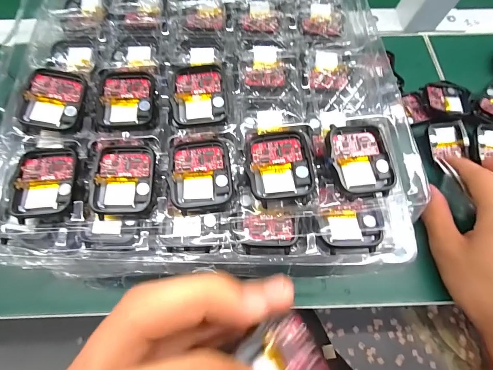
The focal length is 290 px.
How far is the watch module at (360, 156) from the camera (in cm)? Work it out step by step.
Edge pixels: (360, 126), (360, 195)
Real size ~ 4.3 cm
Size in the image = 195 - 126 = 69 px
Distance = focal length * real size / size in the image = 290 * 4.3 / 69 = 18.1 cm
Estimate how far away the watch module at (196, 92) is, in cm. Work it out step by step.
Edge pixels: (200, 66), (200, 124)
Real size ~ 4.0 cm
Size in the image = 124 - 66 = 58 px
Distance = focal length * real size / size in the image = 290 * 4.0 / 58 = 20.0 cm
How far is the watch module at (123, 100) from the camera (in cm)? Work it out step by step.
Edge pixels: (99, 100), (154, 100)
Real size ~ 3.8 cm
Size in the image = 154 - 99 = 55 px
Distance = focal length * real size / size in the image = 290 * 3.8 / 55 = 20.0 cm
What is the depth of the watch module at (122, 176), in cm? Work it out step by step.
Edge pixels: (122, 147), (122, 214)
Real size ~ 4.2 cm
Size in the image = 214 - 147 = 67 px
Distance = focal length * real size / size in the image = 290 * 4.2 / 67 = 18.2 cm
